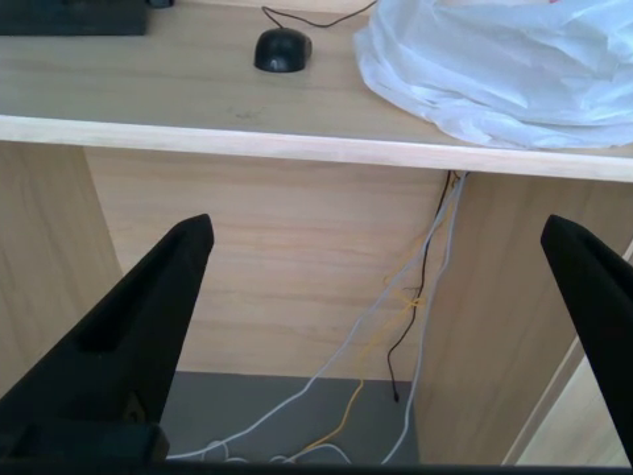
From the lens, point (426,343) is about 103.1 cm away.
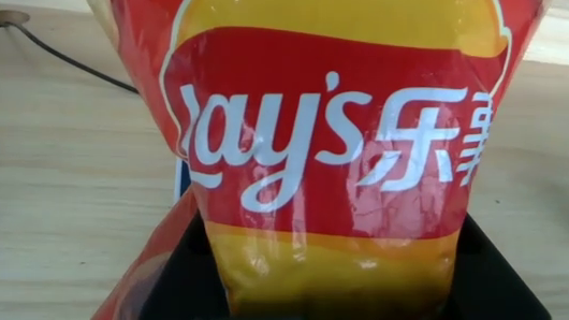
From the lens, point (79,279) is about 20.2 cm away.
